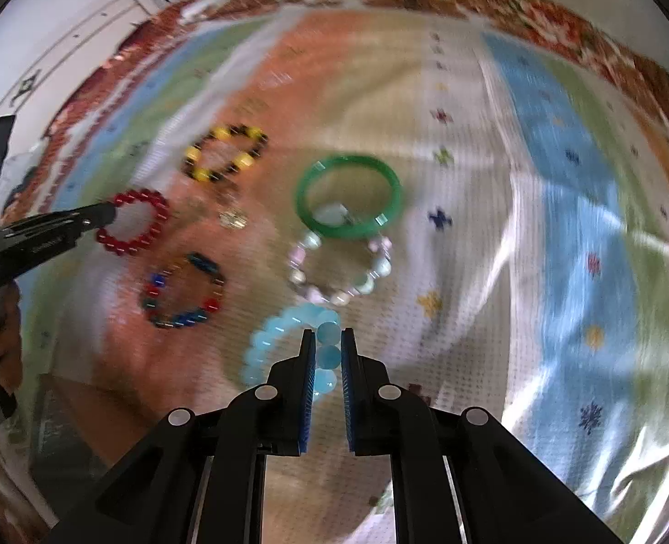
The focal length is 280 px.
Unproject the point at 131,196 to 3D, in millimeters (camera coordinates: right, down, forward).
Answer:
(-192, -71, 209)

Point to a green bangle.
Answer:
[350, 195]

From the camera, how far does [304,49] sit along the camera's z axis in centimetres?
29.5

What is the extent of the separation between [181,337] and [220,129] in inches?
7.85

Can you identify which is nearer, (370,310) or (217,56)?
(370,310)

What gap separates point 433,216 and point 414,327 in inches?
2.93

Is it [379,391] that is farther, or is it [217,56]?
[217,56]

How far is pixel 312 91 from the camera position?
0.811 feet

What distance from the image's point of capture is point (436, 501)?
40 mm

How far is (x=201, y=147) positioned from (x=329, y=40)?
249 mm

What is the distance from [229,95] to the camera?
267mm

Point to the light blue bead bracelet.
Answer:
[272, 330]

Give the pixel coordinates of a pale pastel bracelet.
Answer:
(340, 271)

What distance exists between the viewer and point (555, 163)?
0.181 metres

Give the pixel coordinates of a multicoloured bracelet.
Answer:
(183, 291)

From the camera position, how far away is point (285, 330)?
15.1 centimetres

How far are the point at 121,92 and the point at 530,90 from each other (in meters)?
0.701

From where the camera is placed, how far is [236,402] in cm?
7.0

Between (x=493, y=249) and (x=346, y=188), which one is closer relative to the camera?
(x=493, y=249)

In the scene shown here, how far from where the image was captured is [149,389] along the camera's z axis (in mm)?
152

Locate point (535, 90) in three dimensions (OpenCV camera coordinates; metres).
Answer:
(0.255, -0.229, 0.230)
